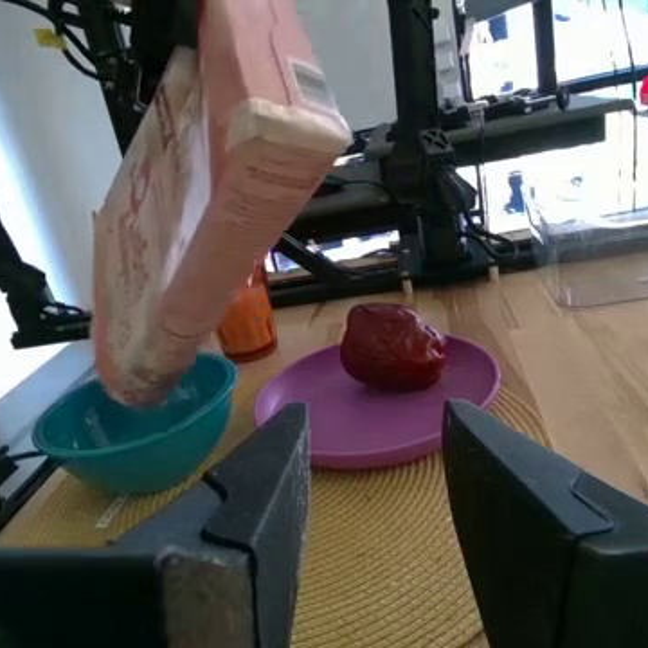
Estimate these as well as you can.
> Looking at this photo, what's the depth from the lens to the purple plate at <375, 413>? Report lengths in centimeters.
46.8 centimeters.
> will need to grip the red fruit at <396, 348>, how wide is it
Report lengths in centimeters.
8.3 centimeters.
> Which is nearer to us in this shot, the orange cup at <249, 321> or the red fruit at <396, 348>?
The red fruit.
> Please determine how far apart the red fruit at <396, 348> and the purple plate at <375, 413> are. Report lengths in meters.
0.055 meters.
